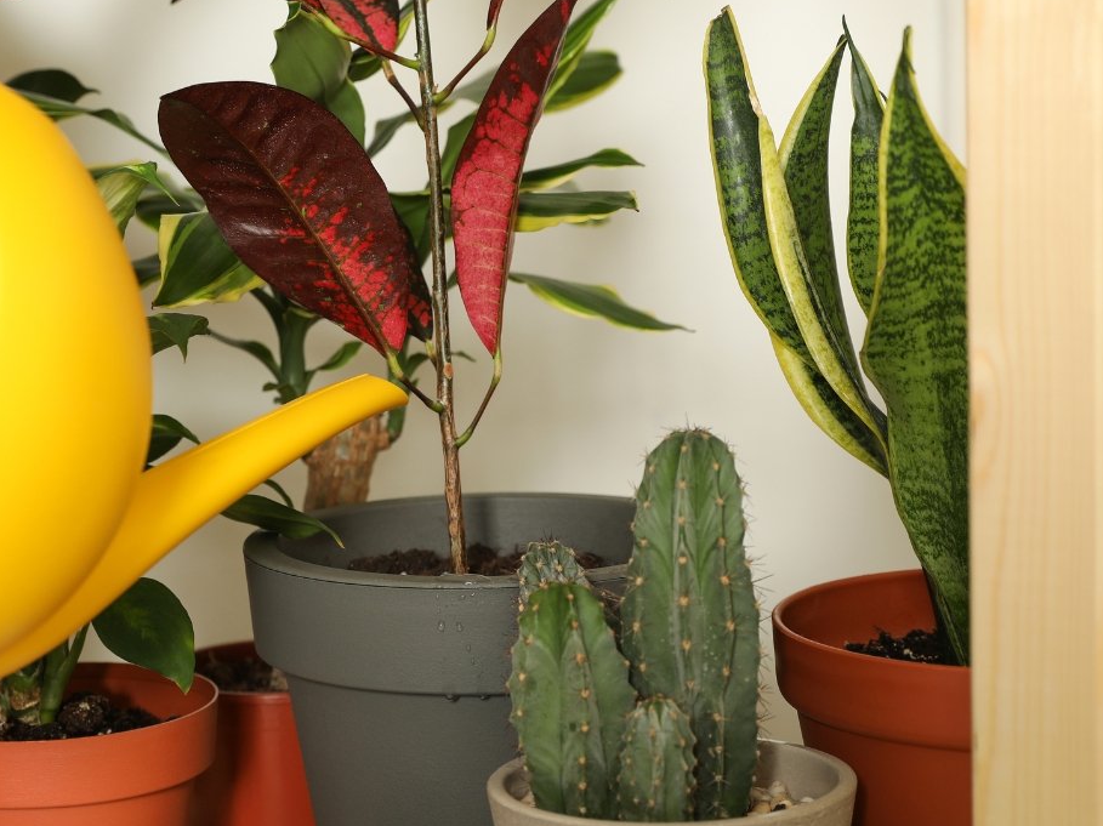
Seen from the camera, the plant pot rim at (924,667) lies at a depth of twenty-nine inches.
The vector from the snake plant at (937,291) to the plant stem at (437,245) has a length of eight inches.
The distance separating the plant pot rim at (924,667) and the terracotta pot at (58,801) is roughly thirteen inches.
